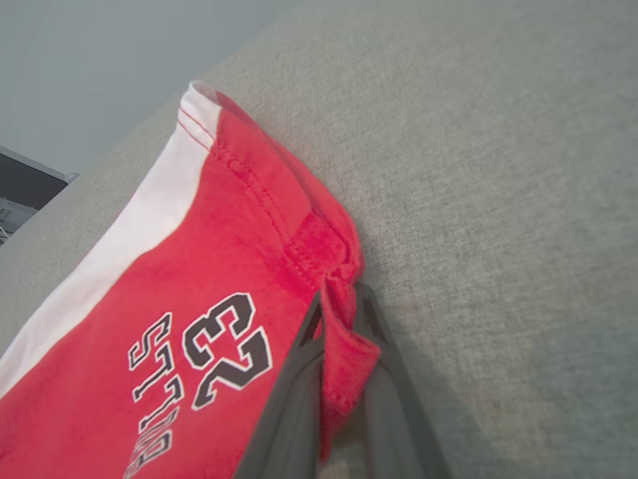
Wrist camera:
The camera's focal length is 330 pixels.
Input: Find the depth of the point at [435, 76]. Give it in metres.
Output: Roughly 0.105 m
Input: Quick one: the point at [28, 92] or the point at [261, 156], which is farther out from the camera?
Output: The point at [28, 92]
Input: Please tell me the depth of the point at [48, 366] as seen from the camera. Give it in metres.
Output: Roughly 0.146 m
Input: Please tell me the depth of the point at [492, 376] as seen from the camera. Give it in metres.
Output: Roughly 0.066 m
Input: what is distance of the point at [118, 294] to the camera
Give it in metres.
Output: Roughly 0.145 m
